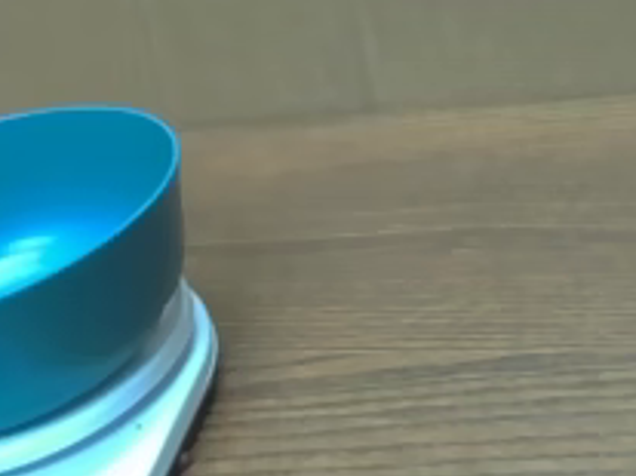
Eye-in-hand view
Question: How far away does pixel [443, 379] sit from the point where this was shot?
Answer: Around 15.9 inches

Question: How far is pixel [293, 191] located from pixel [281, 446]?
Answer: Around 8.3 inches

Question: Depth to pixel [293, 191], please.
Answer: Around 22.6 inches

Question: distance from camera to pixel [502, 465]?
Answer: Around 14.1 inches

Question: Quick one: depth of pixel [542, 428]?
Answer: Around 14.5 inches

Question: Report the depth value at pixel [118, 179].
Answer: Around 17.5 inches

